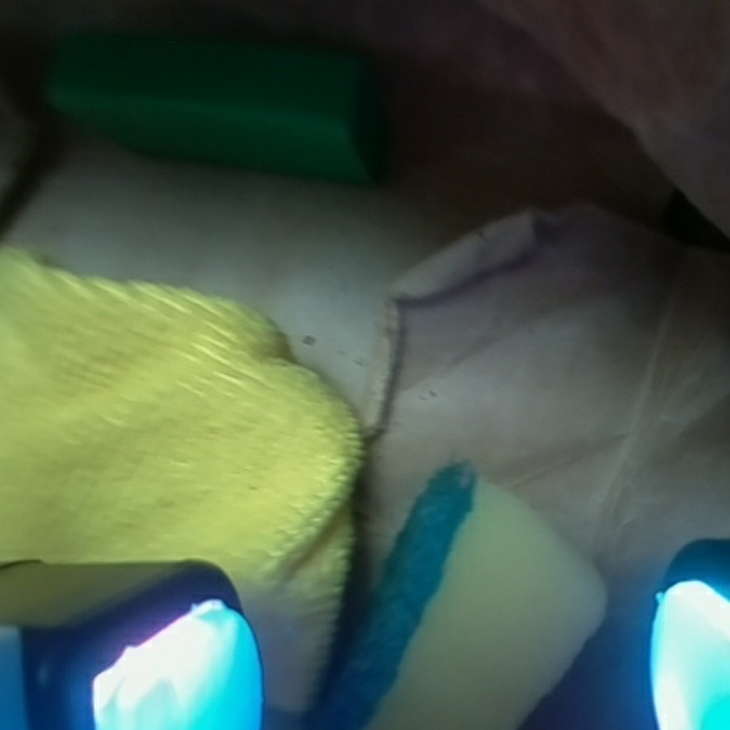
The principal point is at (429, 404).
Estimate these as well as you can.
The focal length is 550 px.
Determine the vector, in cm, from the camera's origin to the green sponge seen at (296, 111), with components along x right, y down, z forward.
-2.3, -5.1, 9.3
